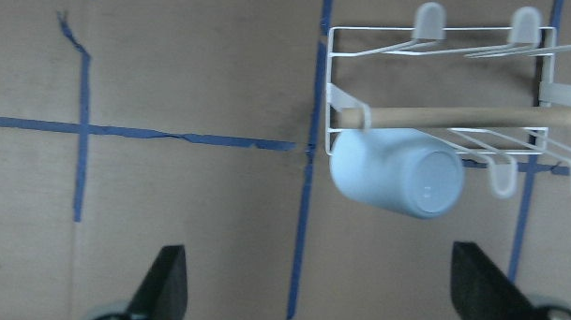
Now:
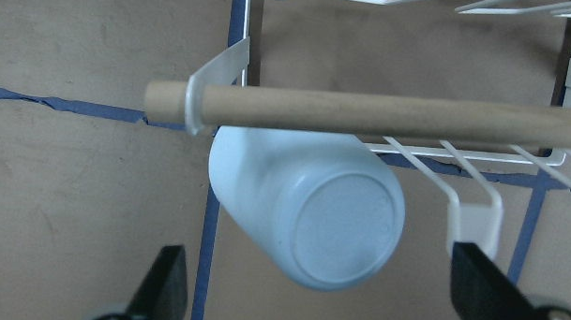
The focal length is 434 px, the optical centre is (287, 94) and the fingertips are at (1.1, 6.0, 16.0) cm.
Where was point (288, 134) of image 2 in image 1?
[393, 134]
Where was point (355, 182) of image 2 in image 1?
[439, 156]
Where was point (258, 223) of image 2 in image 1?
[385, 184]
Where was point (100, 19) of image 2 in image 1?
[226, 77]
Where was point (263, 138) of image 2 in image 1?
[377, 139]
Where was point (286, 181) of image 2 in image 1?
[403, 157]
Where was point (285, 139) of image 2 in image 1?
[393, 137]
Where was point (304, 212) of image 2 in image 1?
[415, 173]
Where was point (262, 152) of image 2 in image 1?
[379, 146]
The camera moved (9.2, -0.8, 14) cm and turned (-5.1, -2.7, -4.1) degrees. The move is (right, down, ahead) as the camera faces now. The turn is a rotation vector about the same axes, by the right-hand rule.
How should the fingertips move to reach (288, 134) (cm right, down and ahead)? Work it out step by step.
In image 1: (393, 134)
Lens distortion: small
Without the rotation = (393, 134) rotated by (5.1, 2.7, 4.1) degrees = (413, 104)
Disparity in x = 413 − 288 = 125 px
Pixels from centre = 413 − 287 = 126 px
Depth = (focal length × move right − pixels from centre × move ahead) ÷ disparity = (434 × 9.2 − 126 × 14) ÷ 125 = (3992.8 − 1764) ÷ 125 = 2228.8 ÷ 125 = 17.8 cm
Right of the camera = (x − centre x) × depth ÷ focal length = (288 − 287) × 17.8 ÷ 434 = 0.0 cm
Down from the camera = (y − centre y) × depth ÷ focal length = (134 − 94) × 17.8 ÷ 434 = 1.6 cm
From the fingertips = (right, down, depth) − fingertips = (0.0, 1.6, 17.8) − (1.1, 6.0, 16.0) = (-1.1, -4.4, 1.8) cm
Would the fingertips close on that exact spot? no
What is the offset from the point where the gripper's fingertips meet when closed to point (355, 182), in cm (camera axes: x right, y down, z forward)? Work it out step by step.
In image 1: (439, 156)
Lens distortion: small
Without the rotation = (439, 156) rotated by (5.1, 2.7, 4.1) degrees = (457, 129)
Disparity in x = 457 − 355 = 102 px
Pixels from centre = 457 − 287 = 170 px
Depth = (focal length × move right − pixels from centre × move ahead) ÷ disparity = (434 × 9.2 − 170 × 14) ÷ 102 = (3992.8 − 2380) ÷ 102 = 1612.8 ÷ 102 = 15.8 cm
Right of the camera = (x − centre x) × depth ÷ focal length = (355 − 287) × 15.8 ÷ 434 = 2.5 cm
Down from the camera = (y − centre y) × depth ÷ focal length = (182 − 94) × 15.8 ÷ 434 = 3.2 cm
From the fingertips = (right, down, depth) − fingertips = (2.5, 3.2, 15.8) − (1.1, 6.0, 16.0) = (1.4, -2.8, -0.2) cm
Would the fingertips close on that exact spot? no
